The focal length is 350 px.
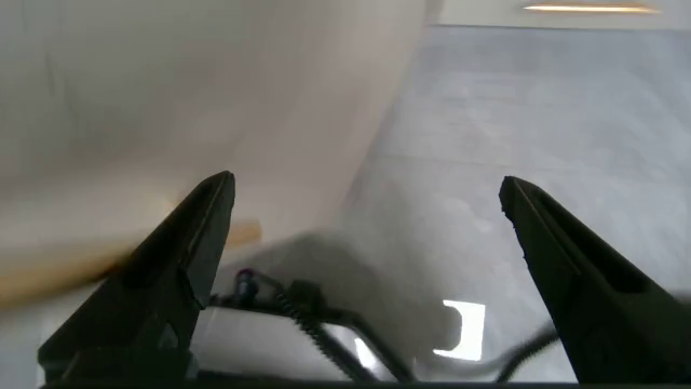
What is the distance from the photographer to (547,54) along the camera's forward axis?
66.8 centimetres

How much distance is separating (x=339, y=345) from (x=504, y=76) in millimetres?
575

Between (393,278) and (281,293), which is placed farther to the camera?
(393,278)

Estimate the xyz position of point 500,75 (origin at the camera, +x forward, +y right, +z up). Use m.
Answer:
(0.683, 0.304, 0.227)

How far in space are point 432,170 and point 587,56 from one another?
1.164 feet

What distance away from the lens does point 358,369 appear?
46.9cm

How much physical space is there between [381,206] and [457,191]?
151 mm

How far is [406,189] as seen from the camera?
27.84 inches

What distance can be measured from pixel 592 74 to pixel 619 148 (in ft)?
0.483

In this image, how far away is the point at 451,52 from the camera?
0.701m

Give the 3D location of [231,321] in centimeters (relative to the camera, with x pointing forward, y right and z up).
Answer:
(50.0, -16.0, -18.5)

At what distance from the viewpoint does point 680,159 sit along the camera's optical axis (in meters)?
0.624

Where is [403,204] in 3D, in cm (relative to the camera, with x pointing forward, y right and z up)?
(70.8, 11.9, -2.6)

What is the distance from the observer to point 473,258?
683 mm

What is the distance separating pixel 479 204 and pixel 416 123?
7.97 inches

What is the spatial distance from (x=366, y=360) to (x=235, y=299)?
20.7cm

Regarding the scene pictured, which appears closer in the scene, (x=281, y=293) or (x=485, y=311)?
(x=281, y=293)

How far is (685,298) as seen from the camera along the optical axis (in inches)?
24.30

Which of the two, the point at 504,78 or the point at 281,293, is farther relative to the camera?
the point at 504,78

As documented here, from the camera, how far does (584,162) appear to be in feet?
2.139

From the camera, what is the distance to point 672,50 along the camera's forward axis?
632 mm
